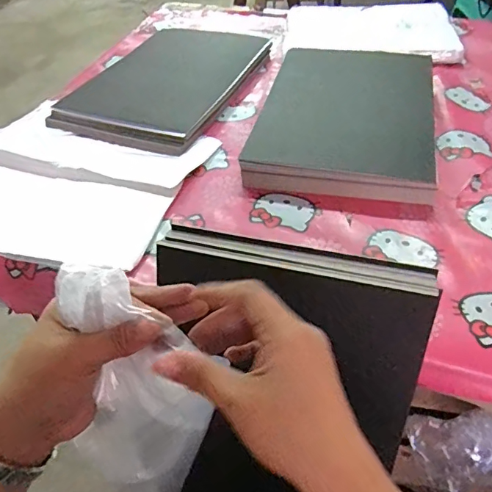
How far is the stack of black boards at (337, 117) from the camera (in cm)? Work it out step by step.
Edges: (238, 159), (435, 159)
Physical span ≈ 30.9 cm
Span in the image = 435 - 238 = 197 px
Focal length ≈ 460 px
Depth = focal length * physical span / span in the image = 460 * 30.9 / 197 = 72.2 cm
